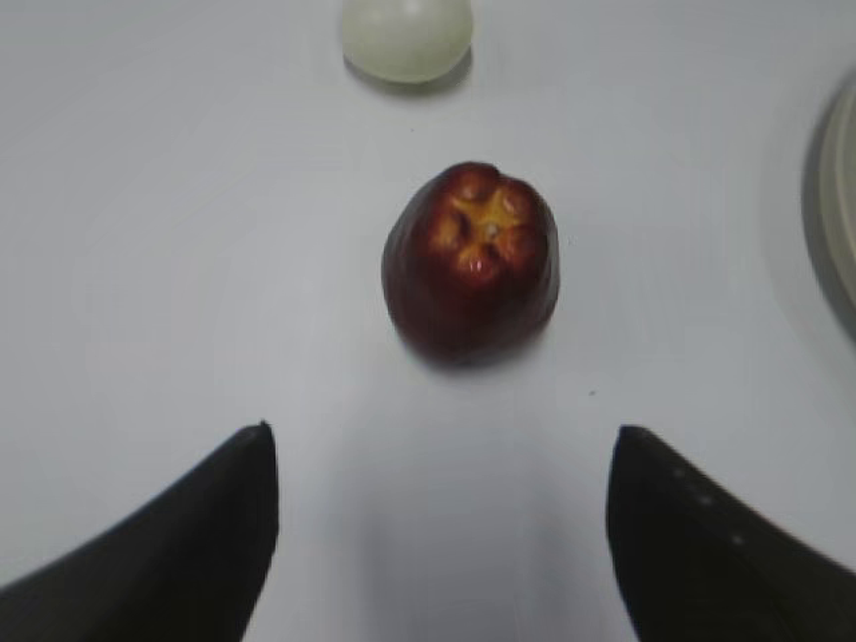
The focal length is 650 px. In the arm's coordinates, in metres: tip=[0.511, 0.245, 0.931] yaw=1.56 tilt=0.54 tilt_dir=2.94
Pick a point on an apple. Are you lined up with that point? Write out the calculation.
Apple: at (471, 261)
Spot straight below the gripper: (394, 441)
Error right in the image ≈ 0.020 m
Error up in the image ≈ 0.061 m
Image right, in the arm's axes = (cos(yaw), sin(yaw)) = (cos(1.56), sin(1.56)) = (0.011, 1.000)
Image up, in the arm's axes = (-sin(yaw), cos(yaw)) = (-1.000, 0.011)
Move = error right * image right + error up * image up = 0.020 * (0.011, 1.000) + 0.061 * (-1.000, 0.011) = (-0.061, 0.021) m
Goal = tip + move = (0.511, 0.245) + (-0.061, 0.021) = (0.450, 0.266) m
Length of the move = sqrt((-0.061)^2 + 0.021^2) = 0.065 m
Lined up (within 0.02 m)? 0.065 >= 0.02, so no
